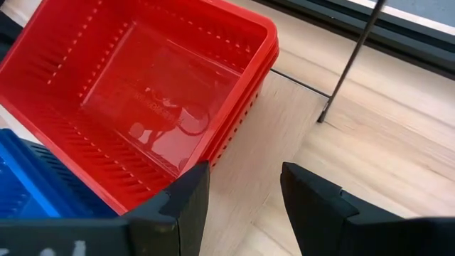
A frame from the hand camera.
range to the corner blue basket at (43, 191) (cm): 13.9
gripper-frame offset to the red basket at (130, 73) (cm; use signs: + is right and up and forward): (-9.5, 3.2, 11.3)
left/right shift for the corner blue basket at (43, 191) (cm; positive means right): -12.1
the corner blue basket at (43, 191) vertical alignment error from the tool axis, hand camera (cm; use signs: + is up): -2.8
